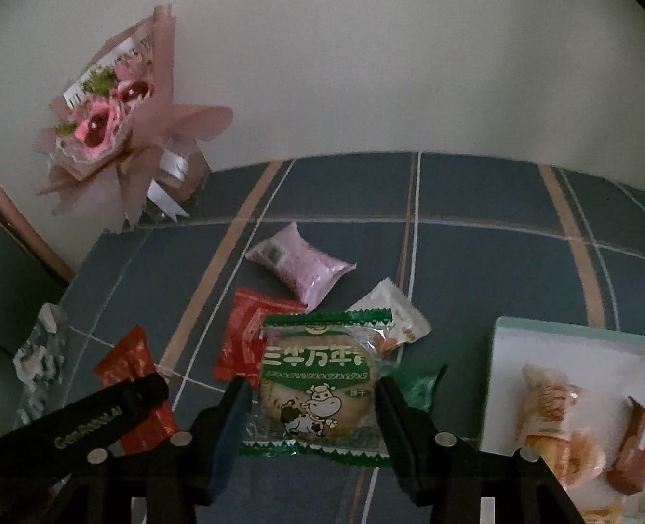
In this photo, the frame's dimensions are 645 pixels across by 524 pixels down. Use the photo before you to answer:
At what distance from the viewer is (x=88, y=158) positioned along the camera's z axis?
0.264m

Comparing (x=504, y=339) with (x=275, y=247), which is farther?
(x=275, y=247)

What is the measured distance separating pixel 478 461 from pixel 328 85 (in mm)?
436

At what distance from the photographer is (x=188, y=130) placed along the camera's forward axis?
1.075 feet

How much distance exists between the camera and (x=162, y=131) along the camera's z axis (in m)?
0.295

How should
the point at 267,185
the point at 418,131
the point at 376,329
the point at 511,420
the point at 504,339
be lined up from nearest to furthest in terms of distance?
the point at 376,329
the point at 511,420
the point at 504,339
the point at 418,131
the point at 267,185

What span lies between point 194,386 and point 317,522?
0.560 feet

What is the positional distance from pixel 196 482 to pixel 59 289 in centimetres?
166.8

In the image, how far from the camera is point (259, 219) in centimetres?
38.9

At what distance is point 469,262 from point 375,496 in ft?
0.740

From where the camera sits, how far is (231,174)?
50.1 centimetres

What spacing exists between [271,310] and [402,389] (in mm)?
123

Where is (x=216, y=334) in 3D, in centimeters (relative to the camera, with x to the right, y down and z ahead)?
(-10.9, 7.3, 28.4)

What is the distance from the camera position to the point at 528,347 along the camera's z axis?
7.74 inches

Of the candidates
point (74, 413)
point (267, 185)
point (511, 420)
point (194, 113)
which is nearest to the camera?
point (74, 413)

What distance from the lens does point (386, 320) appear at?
12.5 cm

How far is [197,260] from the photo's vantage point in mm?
369

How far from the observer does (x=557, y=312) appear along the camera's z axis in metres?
0.209

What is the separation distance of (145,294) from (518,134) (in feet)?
1.888

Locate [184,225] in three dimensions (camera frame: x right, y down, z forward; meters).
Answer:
(-0.217, -0.063, 0.435)

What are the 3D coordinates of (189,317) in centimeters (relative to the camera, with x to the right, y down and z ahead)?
(-15.1, 6.0, 30.8)

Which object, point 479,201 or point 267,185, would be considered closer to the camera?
point 479,201

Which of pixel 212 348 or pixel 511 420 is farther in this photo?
pixel 212 348
